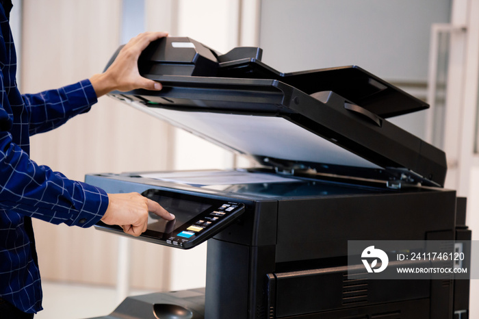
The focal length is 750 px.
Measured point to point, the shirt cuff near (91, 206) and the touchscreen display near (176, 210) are 0.19 meters apart.
